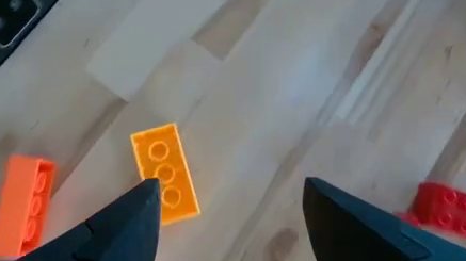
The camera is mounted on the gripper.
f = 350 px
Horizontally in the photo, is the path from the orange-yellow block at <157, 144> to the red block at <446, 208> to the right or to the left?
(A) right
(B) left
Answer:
A
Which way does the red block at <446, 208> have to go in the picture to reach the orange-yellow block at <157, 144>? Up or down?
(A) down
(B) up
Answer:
B
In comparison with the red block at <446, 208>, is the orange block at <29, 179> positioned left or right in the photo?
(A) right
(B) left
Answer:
B
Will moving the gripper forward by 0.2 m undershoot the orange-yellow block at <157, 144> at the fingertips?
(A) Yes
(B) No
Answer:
B
